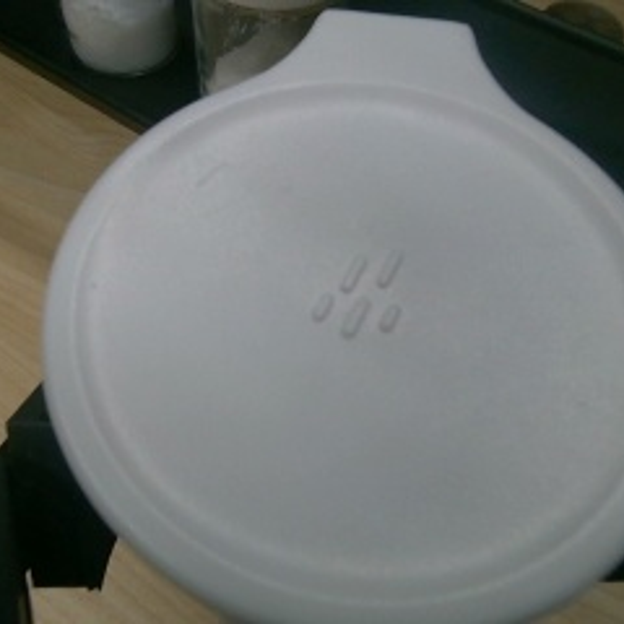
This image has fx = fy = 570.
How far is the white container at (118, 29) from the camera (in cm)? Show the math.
Physical span: about 5.2 cm
Edge pixels: (71, 37), (175, 37)
Span in pixels = 175 - 71 = 104 px
Distance from the camera = focal length * physical span / span in pixels = 570 * 5.2 / 104 = 28.5 cm
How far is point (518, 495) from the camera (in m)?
0.057
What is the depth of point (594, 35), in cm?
30.7
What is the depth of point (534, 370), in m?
0.063
